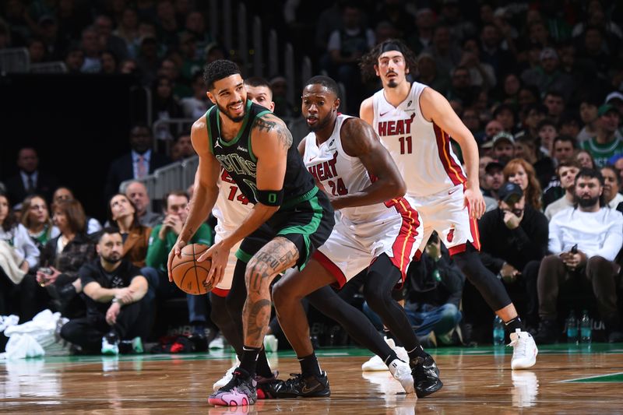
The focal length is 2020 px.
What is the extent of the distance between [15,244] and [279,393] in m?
9.62

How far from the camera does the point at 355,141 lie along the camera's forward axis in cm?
1042

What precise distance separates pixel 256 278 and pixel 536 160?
35.9 feet

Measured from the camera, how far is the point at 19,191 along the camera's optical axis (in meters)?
22.9

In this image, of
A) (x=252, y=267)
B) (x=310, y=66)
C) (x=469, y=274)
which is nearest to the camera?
(x=252, y=267)

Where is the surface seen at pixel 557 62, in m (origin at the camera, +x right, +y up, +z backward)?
(2.90, 1.71, -23.87)

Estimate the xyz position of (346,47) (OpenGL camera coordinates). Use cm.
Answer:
(46, 210, -2641)

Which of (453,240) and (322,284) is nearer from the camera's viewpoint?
(322,284)

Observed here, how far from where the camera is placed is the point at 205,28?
1144 inches

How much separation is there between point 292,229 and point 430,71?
14.2m

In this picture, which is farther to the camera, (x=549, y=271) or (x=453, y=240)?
(x=549, y=271)

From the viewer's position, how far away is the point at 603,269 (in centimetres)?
1677

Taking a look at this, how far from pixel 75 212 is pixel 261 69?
26.8ft

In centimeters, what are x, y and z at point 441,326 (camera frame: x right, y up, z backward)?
(109, -100, -1694)

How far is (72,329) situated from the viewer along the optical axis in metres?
17.8

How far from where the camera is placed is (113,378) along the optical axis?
12.4 metres

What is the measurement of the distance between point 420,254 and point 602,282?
4.52 m

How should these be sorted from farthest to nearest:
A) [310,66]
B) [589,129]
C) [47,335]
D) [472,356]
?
1. [310,66]
2. [589,129]
3. [47,335]
4. [472,356]

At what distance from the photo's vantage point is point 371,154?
10.3m

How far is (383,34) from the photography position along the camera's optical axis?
25.9 m

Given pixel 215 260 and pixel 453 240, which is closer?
pixel 215 260

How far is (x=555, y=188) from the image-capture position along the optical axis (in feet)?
62.3

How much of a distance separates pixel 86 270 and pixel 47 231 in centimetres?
213
